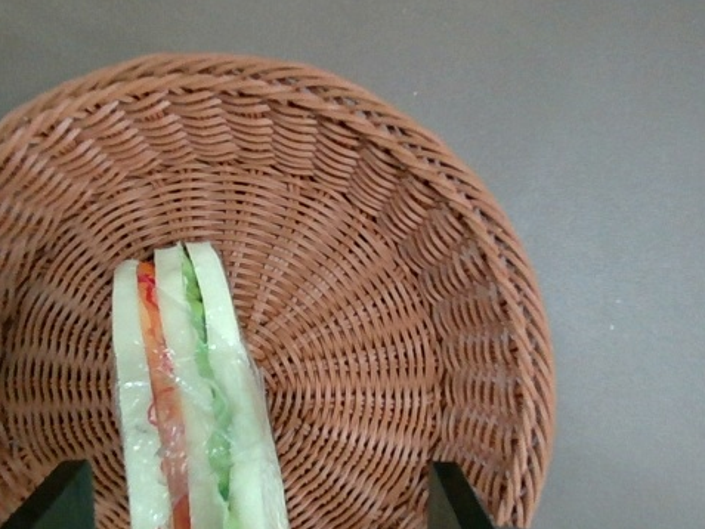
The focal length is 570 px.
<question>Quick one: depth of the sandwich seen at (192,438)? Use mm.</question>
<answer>190 mm.</answer>
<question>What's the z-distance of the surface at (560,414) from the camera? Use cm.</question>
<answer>30.9 cm.</answer>
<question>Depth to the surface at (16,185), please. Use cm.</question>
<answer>23.5 cm.</answer>
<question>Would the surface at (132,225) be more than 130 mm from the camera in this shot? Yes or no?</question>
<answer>Yes.</answer>
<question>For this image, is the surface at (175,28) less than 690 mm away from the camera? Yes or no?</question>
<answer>Yes.</answer>
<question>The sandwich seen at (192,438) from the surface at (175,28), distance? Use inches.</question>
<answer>7.9 in.</answer>
